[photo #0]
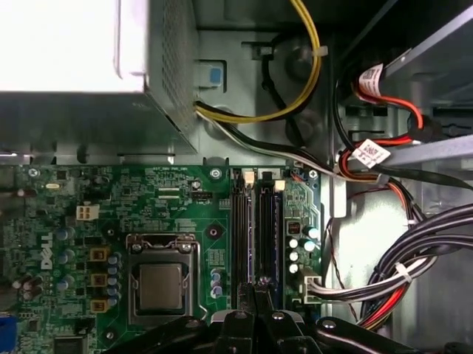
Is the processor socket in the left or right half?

left

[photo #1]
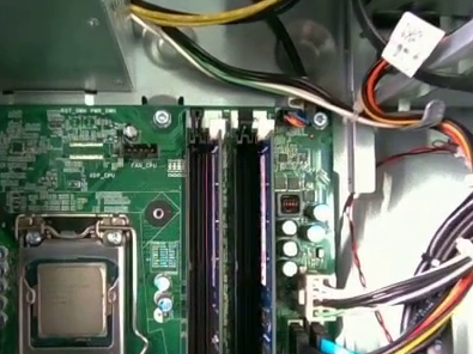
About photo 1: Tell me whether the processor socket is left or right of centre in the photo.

left

